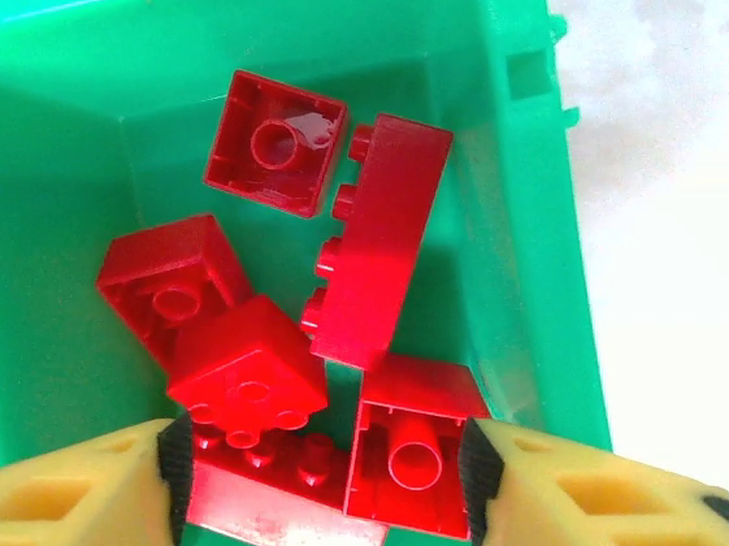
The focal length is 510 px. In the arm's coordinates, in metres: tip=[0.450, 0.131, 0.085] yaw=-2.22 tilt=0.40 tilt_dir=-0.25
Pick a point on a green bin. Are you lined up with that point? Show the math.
Green bin: at (24, 168)
Spot straight below the gripper: (348, 376)
Offset right in the image ≈ -0.076 m
Offset up in the image ≈ 0.053 m
Image right, in the arm's axes = (cos(yaw), sin(yaw)) = (cos(-2.22), sin(-2.22)) = (-0.605, -0.797)
Image up, in the arm's axes = (-sin(yaw), cos(yaw)) = (0.797, -0.605)
Move = offset right · image right + offset up · image up = -0.076 · (-0.605, -0.797) + 0.053 · (0.797, -0.605) = (0.088, 0.029) m
New position = tip + move = (0.450, 0.131) + (0.088, 0.029) = (0.538, 0.160) m
Length of the move = √(0.088² + 0.029²) = 0.093 m
Lined up (within 0.02 m)? 0.093 ≥ 0.02, so no
